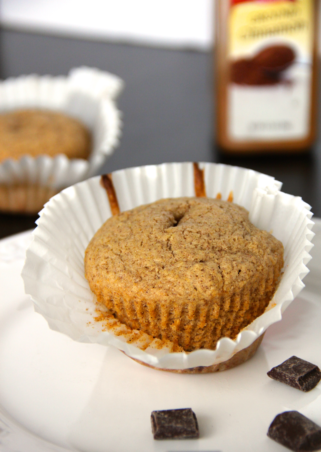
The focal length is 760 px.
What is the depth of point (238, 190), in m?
0.320
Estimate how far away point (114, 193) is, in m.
0.319
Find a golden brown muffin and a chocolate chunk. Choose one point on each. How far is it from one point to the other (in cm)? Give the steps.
Golden brown muffin: at (185, 269), depth ≈ 25.9 cm
Chocolate chunk: at (174, 424), depth ≈ 23.9 cm
Gap across the image ≈ 4.7 cm
Depth gap = 25.9 - 23.9 = 2.0 cm
Distance = √(gap across the image² + depth gap²) = √(4.7² + 2.0²) = 5.1 cm
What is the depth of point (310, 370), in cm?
25.6
